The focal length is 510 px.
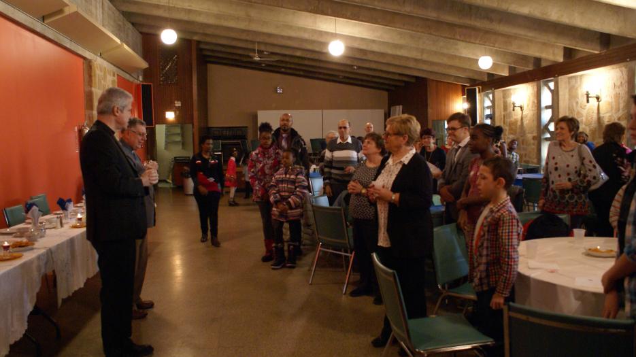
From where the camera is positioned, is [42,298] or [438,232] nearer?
[438,232]

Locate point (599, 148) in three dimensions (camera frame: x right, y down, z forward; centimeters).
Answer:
(273, -29, 497)

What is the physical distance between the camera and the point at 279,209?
568 cm

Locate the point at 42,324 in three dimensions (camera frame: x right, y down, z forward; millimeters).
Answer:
(-2207, 1166, 4109)

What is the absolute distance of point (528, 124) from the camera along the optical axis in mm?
11828

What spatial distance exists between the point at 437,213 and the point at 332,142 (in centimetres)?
202

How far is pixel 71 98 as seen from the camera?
321 inches

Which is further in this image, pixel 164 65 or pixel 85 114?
pixel 164 65

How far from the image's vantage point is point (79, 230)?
4.43 meters

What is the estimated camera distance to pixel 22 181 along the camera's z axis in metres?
6.16

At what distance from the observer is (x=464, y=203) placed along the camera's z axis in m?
3.64

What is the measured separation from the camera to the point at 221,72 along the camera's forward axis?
764 inches

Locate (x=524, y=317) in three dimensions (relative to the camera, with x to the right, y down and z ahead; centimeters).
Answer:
(75, 51, 187)

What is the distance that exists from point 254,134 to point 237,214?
9787 millimetres

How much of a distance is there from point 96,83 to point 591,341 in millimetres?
9514

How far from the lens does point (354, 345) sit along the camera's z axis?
3.61m

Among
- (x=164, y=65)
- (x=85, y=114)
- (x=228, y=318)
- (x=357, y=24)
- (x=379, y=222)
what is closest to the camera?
(x=379, y=222)

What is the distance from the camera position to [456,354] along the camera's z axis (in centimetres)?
326

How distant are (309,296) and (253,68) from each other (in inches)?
613

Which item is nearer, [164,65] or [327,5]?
[327,5]

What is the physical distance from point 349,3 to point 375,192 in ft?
22.6

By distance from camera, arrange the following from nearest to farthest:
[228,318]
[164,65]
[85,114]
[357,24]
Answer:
1. [228,318]
2. [85,114]
3. [357,24]
4. [164,65]

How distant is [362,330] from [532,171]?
24.8 ft
